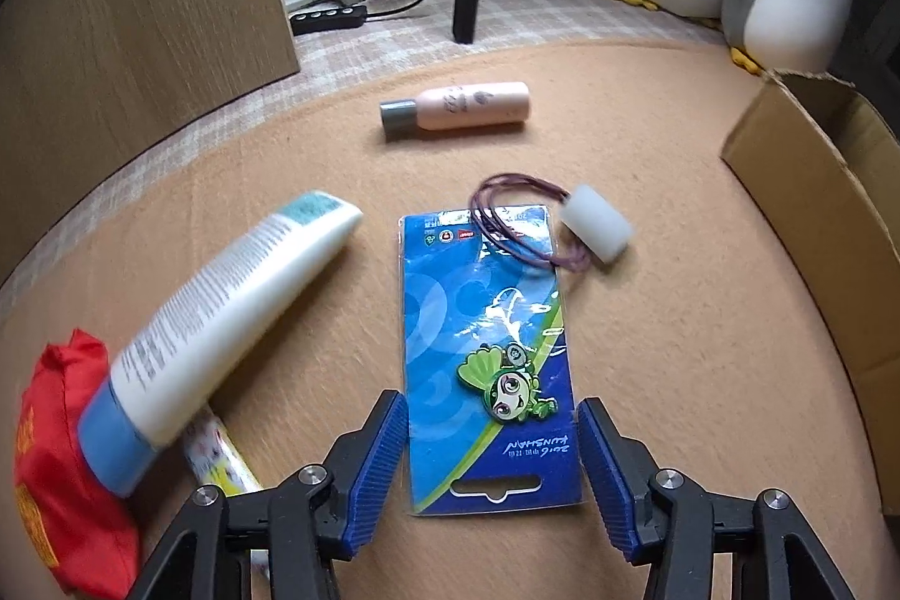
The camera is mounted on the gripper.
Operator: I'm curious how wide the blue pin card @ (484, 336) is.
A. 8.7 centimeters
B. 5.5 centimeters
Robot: B
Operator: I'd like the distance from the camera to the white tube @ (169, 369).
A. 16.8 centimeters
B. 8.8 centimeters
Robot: B
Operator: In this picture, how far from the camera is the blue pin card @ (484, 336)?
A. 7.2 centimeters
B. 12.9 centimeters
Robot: B
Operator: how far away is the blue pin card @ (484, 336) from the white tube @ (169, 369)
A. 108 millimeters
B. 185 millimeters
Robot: A
